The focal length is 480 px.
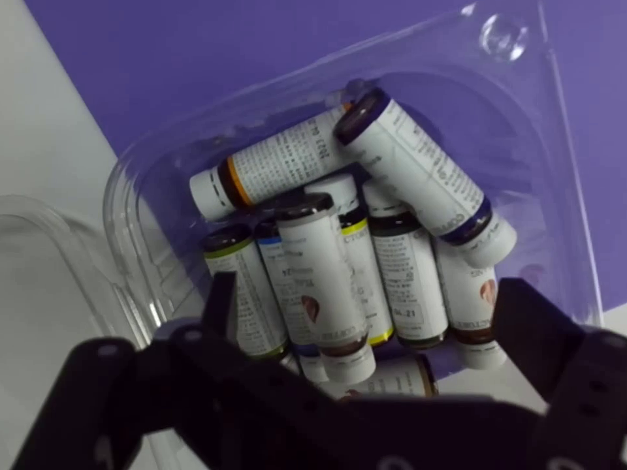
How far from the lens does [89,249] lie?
227mm

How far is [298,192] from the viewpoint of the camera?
0.21 metres

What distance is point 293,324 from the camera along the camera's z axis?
0.21 meters

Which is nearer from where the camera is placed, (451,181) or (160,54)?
(451,181)

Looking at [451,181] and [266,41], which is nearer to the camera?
[451,181]

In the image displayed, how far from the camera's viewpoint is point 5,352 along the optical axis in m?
0.24

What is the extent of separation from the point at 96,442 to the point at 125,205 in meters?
0.16

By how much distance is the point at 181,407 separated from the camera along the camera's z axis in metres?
0.11

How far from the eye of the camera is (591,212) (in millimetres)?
229

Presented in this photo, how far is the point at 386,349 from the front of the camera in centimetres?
23.8

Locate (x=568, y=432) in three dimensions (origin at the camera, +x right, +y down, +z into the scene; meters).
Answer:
(0.041, 0.032, 0.080)

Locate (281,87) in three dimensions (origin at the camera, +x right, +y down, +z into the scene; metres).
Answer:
(-0.014, -0.064, 0.207)

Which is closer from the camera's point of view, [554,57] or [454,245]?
[454,245]

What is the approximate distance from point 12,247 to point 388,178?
7.23 inches

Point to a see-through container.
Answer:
(573, 177)

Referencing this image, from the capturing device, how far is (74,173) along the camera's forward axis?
216 mm

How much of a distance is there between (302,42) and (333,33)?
0.01m

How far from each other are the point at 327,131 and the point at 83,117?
0.366ft
